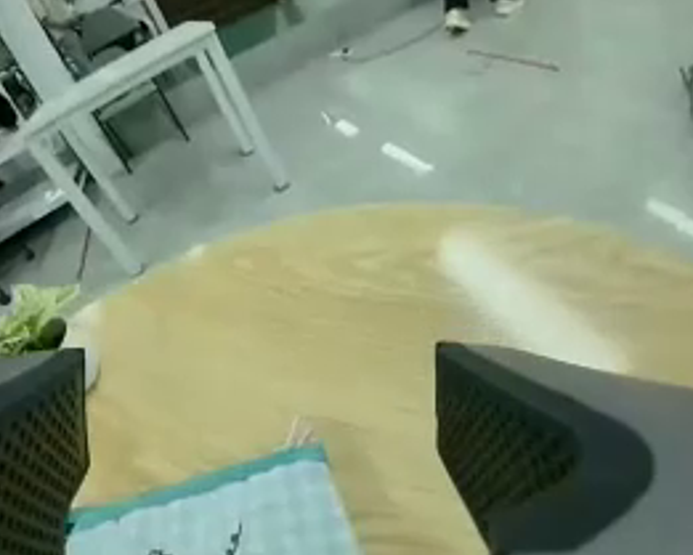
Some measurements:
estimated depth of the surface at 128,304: 32 cm.
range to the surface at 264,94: 264 cm.
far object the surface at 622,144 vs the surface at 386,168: The surface at 386,168.
